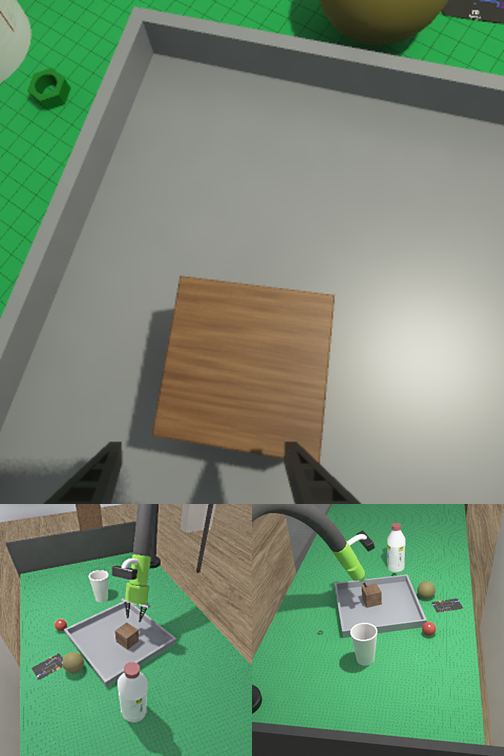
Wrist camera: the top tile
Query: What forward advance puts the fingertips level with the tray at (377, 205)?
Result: 9.8 cm.
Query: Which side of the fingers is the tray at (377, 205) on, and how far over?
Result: Right 7.2 cm.
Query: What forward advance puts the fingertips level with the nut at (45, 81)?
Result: 14.5 cm.
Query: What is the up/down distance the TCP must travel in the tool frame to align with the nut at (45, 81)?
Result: Up 11.1 cm.
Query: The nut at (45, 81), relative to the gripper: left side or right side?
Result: Left.
